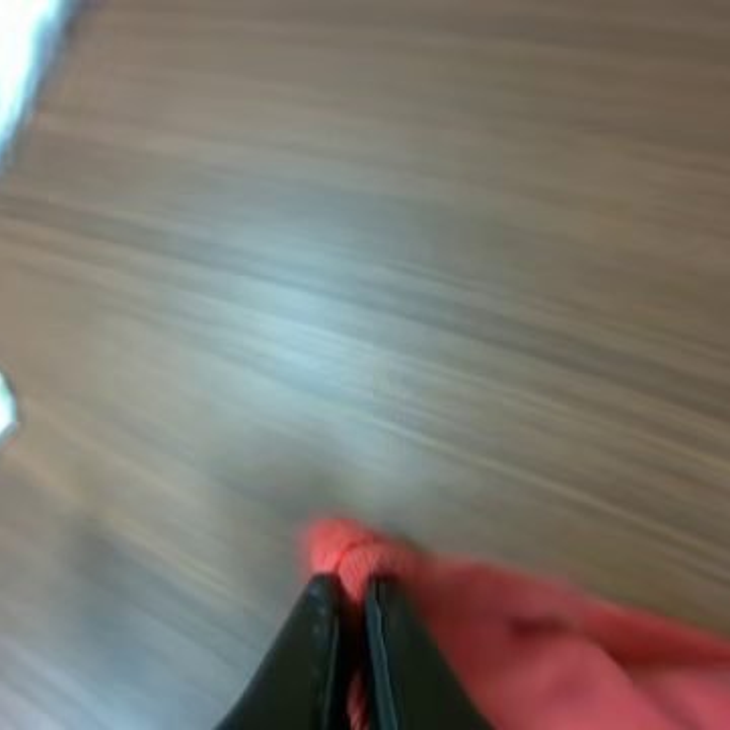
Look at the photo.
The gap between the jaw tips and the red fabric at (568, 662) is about 0.164 metres.
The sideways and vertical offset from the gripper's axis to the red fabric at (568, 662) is 0.069 metres right and 0.117 metres down.
